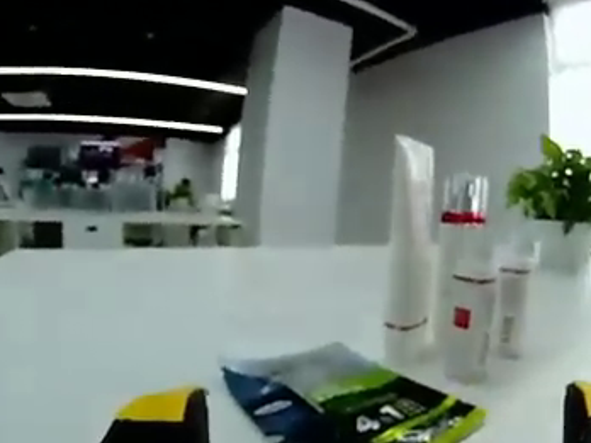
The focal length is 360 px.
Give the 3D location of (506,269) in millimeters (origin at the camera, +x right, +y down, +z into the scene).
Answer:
(180, 42, 269)

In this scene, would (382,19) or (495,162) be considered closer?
(495,162)

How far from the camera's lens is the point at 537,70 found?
201.1 cm

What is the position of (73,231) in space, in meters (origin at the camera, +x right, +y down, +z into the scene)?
(-1.351, 0.053, 1.870)

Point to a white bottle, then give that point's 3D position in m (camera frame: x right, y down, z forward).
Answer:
[466,277], at (0.121, 0.041, 0.236)

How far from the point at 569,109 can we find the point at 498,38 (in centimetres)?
88.6

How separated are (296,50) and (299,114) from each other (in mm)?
556

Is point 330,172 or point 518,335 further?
point 330,172

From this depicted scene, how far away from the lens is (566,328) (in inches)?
12.59

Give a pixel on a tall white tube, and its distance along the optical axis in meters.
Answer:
(408, 248), 0.272 meters

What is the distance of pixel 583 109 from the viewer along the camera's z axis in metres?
1.745

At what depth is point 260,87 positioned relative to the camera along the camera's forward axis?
9.394 feet

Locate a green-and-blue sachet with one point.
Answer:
(354,416)

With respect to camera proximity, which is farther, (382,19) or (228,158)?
(228,158)

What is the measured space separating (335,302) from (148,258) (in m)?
0.461

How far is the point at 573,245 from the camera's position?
27.83 inches

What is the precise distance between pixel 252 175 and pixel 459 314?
8.906 ft

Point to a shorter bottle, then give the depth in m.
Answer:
(515, 292), 0.264 m

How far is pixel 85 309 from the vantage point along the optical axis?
0.369m

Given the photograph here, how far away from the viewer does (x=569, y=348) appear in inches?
10.35

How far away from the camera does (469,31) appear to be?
2520 mm

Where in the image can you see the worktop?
(21, 358)
